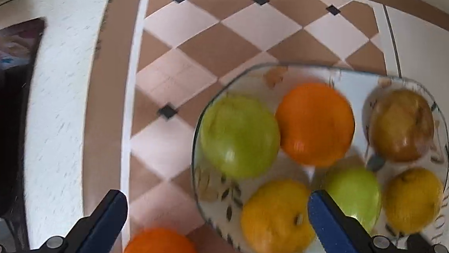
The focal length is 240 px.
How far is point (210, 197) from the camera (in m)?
0.18
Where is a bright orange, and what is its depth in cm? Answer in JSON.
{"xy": [315, 116], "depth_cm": 15.2}
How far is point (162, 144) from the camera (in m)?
0.21
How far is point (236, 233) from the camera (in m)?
0.17
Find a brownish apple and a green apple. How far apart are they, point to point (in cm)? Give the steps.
Brownish apple: pixel (400, 125), depth ≈ 14.7 cm
Green apple: pixel (239, 134), depth ≈ 14.5 cm
Gap in the image plane ≈ 13.0 cm
Depth gap = 14.7 - 14.5 = 0.2 cm
Total distance = √(gap in the image plane² + depth gap²) = √(13.0² + 0.2²) = 13.0 cm
